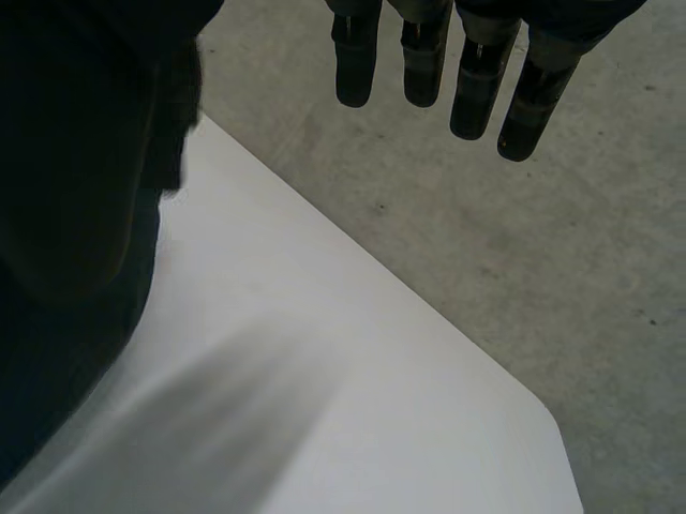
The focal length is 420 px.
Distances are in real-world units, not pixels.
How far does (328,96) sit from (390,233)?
254mm

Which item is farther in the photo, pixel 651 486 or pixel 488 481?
pixel 651 486

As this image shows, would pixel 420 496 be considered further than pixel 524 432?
No

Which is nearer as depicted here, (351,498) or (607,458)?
(351,498)

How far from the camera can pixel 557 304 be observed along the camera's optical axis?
66.4 cm

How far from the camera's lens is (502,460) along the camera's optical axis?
46.9 cm

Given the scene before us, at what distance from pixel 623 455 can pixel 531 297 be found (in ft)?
0.99

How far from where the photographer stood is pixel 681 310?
0.61 metres

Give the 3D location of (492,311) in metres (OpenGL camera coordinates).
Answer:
(0.254, -0.095, -0.699)

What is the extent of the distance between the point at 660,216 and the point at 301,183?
1.819ft

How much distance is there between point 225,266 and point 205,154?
266mm

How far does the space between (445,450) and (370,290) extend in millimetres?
250

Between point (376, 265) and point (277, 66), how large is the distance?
38.2cm

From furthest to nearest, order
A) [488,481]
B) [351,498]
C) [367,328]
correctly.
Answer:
[367,328]
[488,481]
[351,498]

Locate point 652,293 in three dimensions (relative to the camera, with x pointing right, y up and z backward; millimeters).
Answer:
(464, -60, -620)

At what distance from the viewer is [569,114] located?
23.91 inches

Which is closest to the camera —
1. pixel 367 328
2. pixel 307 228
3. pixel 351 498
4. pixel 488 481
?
pixel 351 498

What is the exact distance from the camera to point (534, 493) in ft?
1.50

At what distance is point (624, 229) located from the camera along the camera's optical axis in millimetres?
615

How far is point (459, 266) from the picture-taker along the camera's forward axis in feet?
2.30

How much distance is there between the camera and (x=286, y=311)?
1.462 feet

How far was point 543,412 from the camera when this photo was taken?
2.190 ft

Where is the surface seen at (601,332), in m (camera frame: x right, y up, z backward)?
(0.409, -0.123, -0.652)
